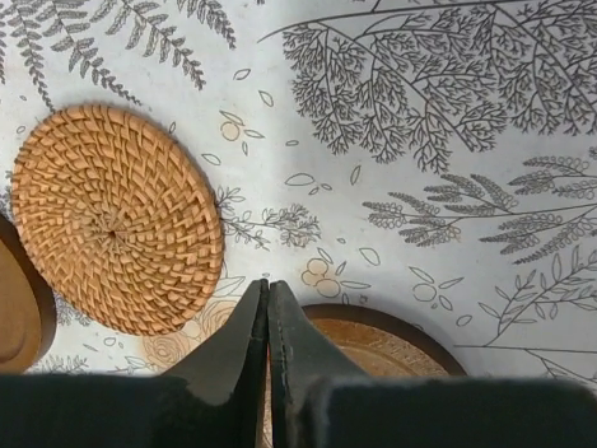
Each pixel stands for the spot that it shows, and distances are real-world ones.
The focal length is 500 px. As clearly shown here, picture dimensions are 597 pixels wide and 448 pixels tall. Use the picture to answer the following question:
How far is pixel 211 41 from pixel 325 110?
0.047 metres

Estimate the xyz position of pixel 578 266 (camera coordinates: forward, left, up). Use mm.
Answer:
(169, -93, -14)

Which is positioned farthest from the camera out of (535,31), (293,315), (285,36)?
(285,36)

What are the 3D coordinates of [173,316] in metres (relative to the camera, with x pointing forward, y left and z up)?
(0.220, 0.056, -0.041)

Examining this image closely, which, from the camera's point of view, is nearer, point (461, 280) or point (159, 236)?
point (461, 280)

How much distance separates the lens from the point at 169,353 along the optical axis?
0.237 m

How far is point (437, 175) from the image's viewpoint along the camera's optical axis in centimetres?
17.1

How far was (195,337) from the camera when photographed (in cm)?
22.9

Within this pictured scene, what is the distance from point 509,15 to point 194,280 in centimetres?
14.9

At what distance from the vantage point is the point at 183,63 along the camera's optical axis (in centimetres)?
18.2

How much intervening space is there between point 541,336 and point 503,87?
0.295 feet

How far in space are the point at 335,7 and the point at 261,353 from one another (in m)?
0.117

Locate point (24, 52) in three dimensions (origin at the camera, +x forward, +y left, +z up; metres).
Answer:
(0.199, 0.113, 0.071)

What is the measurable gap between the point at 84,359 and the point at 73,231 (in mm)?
80

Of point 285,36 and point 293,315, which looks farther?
point 285,36

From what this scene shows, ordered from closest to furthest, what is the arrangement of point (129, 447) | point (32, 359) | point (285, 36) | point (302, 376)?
point (129, 447), point (302, 376), point (285, 36), point (32, 359)

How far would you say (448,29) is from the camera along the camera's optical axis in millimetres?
154

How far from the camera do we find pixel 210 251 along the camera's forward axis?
203mm

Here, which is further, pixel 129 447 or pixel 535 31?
pixel 535 31

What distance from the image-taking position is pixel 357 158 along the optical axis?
177 mm

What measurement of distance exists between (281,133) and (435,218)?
2.46 inches

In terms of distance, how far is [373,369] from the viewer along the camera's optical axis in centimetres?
19.2

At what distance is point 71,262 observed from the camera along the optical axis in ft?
0.742
